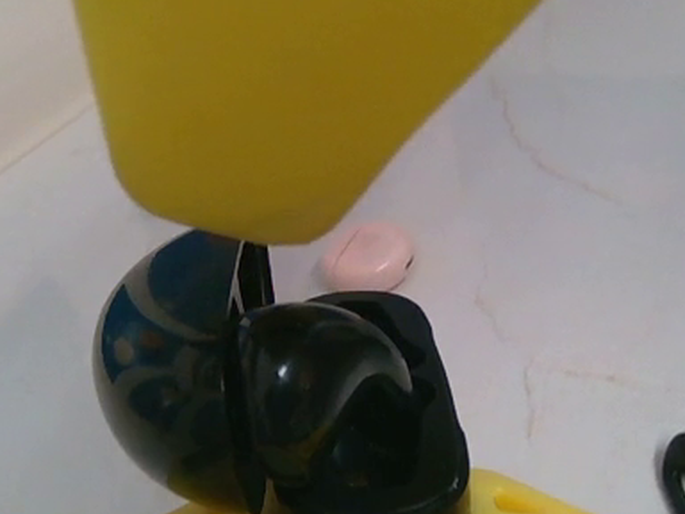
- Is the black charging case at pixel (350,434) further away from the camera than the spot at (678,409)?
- no
